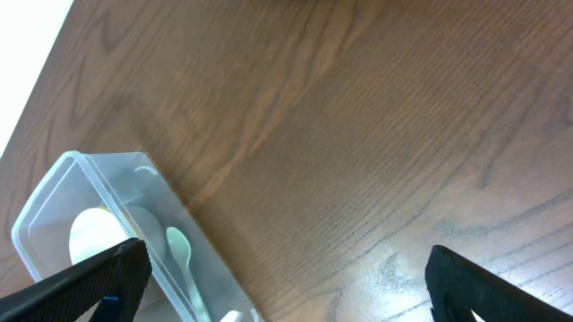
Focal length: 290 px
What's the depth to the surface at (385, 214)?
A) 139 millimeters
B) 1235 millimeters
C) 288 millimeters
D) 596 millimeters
C
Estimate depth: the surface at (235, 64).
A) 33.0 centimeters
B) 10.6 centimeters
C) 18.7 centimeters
A
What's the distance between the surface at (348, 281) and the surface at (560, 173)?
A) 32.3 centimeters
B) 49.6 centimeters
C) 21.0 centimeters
C
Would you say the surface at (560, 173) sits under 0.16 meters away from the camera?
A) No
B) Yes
A
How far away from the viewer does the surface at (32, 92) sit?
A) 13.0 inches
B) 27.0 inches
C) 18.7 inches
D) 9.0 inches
C
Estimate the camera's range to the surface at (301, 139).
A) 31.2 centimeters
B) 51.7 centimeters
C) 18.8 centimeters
A
